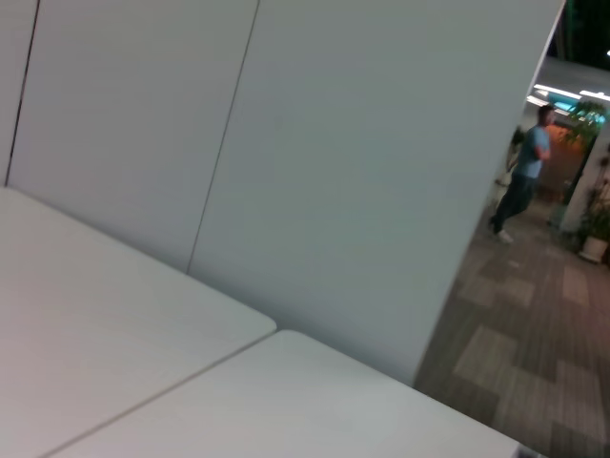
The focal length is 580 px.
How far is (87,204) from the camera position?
39.61 inches

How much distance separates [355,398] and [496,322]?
10.657 ft

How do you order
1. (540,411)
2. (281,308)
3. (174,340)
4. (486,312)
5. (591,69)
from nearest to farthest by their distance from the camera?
(174,340) → (281,308) → (540,411) → (486,312) → (591,69)

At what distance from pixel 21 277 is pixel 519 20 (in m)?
0.698

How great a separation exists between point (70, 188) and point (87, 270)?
245 millimetres

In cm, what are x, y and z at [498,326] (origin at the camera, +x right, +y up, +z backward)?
(123.6, -58.4, -363.0)

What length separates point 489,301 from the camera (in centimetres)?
412.7

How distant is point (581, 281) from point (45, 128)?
18.795 feet

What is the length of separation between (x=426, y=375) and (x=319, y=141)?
207.2cm

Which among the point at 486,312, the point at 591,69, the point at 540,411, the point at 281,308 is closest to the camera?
the point at 281,308

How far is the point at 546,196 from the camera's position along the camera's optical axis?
24.434 ft

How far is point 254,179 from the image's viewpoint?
2.873 feet

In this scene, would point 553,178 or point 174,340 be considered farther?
point 553,178

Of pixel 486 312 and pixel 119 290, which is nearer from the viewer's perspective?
pixel 119 290

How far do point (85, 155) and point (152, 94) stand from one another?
0.171 meters

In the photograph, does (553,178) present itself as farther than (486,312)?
Yes

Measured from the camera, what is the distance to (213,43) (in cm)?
87.4

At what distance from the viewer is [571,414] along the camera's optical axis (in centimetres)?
270.1

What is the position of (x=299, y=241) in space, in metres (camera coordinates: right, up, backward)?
(0.001, -0.013, -0.859)

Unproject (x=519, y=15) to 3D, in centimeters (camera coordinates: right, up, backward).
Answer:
(26.6, 26.2, -70.7)

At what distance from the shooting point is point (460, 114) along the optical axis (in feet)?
2.452

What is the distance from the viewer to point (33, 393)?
53.9 centimetres

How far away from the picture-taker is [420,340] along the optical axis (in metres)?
0.806
